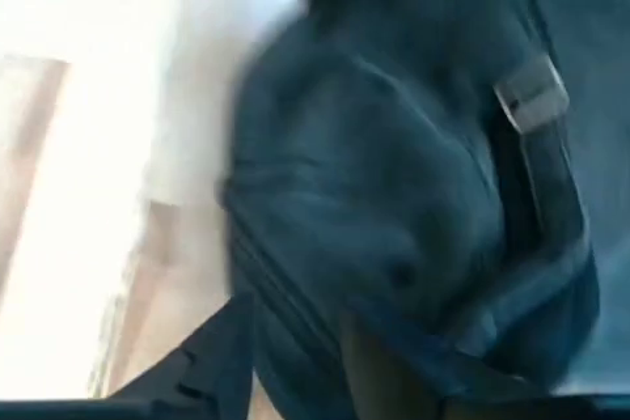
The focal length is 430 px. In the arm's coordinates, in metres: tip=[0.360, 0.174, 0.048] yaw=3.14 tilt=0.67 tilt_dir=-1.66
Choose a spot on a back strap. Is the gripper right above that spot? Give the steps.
Back strap: pixel (533, 106)
Where the gripper would land: (285, 323)
Gap right in the picture ≈ 0.100 m
Gap up in the picture ≈ 0.084 m
Picture right, in the arm's axes = (cos(yaw), sin(yaw)) = (cos(3.14), sin(3.14)) = (-1.000, 0.002)
Picture up, in the arm's axes = (-sin(yaw), cos(yaw)) = (-0.002, -1.000)
Move = gap right * picture right + gap up * picture up = 0.100 * (-1.000, 0.002) + 0.084 * (-0.002, -1.000) = (-0.100, -0.084) m
Target = tip + move = (0.360, 0.174) + (-0.100, -0.084) = (0.260, 0.090) m
Length of the move = sqrt((-0.100)^2 + (-0.084)^2) = 0.131 m
Lined up (within 0.02 m)? 0.131 >= 0.02, so no
